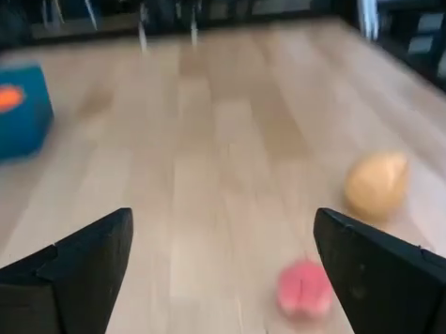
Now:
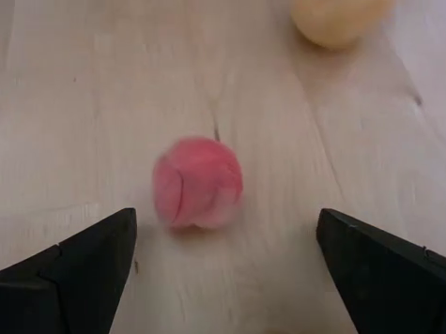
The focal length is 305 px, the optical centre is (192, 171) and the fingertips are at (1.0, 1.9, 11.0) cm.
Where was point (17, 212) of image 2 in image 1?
[189, 297]
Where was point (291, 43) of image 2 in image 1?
[344, 208]
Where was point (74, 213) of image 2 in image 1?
[226, 303]
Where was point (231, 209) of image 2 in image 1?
[328, 305]
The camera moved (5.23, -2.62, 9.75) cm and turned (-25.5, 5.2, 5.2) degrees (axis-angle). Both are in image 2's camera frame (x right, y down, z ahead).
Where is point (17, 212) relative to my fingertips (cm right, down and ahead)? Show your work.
Match in image 1: (189, 297)
Lens distortion: small
With the camera's turn undone = (189, 297) rotated by (25.5, -5.2, -5.2) degrees = (167, 156)
Disparity in x = 167 − 17 = 150 px
Pixels from centre = 167 − 192 = -25 px
Depth = (focal length × move right − pixels from centre × move ahead) / disparity = (305 × 5.23 − (-25) × 9.75) / 150 = (1595.15 − (-243.75)) / 150 = 1838.9 / 150 = 12.3 cm
Right of the camera = (x − centre x) × depth / focal length = (17 − 192) × 12.3 / 305 = -7.1 cm
Down from the camera = (y − centre y) × depth / focal length = (212 − 171) × 12.3 / 305 = 1.7 cm
Offset = (right, down, depth) − fingertips = (-7.1, 1.7, 12.3) − (1.0, 1.9, 11.0) = (-8.1, -0.2, 1.3) cm
Between the fingers? no
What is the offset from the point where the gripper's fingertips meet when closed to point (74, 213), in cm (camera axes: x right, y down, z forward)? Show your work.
Match in image 1: (226, 303)
Lens distortion: small
With the camera's turn undone = (226, 303) rotated by (25.5, -5.2, -5.2) degrees = (201, 158)
Disparity in x = 201 − 74 = 127 px
Pixels from centre = 201 − 192 = 9 px
Depth = (focal length × move right − pixels from centre × move ahead) / disparity = (305 × 5.23 − 9 × 9.75) / 127 = (1595.15 − 87.75) / 127 = 1507.4 / 127 = 11.9 cm
Right of the camera = (x − centre x) × depth / focal length = (74 − 192) × 11.9 / 305 = -4.6 cm
Down from the camera = (y − centre y) × depth / focal length = (213 − 171) × 11.9 / 305 = 1.6 cm
Offset = (right, down, depth) − fingertips = (-4.6, 1.6, 11.9) − (1.0, 1.9, 11.0) = (-5.6, -0.3, 0.9) cm
Between the fingers? no
